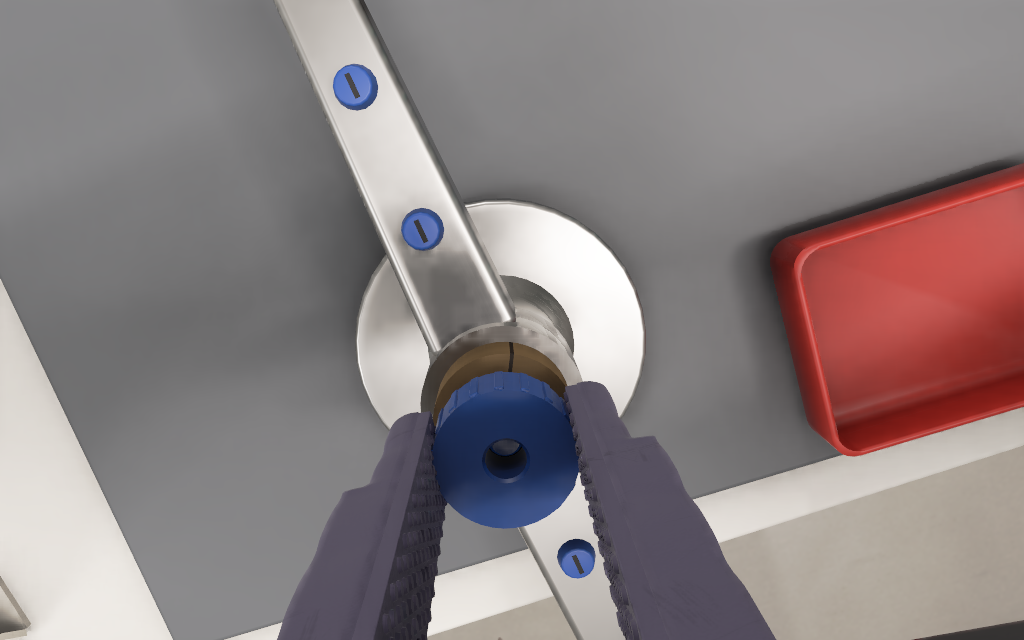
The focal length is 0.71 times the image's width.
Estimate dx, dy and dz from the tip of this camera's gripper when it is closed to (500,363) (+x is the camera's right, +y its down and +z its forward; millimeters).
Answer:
(-2, -20, 6)

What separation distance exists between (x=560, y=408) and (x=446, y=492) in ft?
0.120

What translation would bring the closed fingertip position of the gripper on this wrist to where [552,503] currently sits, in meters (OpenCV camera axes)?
(0.012, 0.015, -0.014)

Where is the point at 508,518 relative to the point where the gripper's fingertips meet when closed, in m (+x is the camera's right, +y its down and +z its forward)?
(0.001, 0.019, -0.013)

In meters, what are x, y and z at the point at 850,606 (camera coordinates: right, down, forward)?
(0.637, 0.539, 1.382)

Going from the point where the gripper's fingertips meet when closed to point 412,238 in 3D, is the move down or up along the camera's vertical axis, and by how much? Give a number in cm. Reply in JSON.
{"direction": "up", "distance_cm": 5.7}

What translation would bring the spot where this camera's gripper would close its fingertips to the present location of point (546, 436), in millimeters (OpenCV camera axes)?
(11, -3, -18)

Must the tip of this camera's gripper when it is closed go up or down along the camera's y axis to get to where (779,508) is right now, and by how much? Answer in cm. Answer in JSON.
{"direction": "down", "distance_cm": 5.6}

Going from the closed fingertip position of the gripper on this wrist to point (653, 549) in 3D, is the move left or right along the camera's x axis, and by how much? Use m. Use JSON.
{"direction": "right", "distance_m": 0.024}

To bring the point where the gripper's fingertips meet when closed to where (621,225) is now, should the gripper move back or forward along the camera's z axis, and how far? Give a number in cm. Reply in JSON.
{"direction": "forward", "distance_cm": 9.8}

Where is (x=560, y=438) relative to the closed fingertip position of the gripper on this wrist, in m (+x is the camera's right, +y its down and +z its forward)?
(0.014, -0.003, -0.018)

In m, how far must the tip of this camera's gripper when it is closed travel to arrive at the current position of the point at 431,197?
0.075

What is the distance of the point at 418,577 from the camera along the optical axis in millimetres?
144

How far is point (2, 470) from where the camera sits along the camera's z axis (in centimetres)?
33.2

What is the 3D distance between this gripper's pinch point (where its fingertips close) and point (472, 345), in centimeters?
3.3

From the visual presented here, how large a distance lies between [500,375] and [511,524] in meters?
0.039

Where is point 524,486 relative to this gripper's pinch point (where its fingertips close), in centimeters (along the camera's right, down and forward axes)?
(0.5, 1.0, -1.5)

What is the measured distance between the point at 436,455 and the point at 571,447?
0.035 m

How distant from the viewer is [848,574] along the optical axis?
1.367 meters

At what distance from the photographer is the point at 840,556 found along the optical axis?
4.457ft
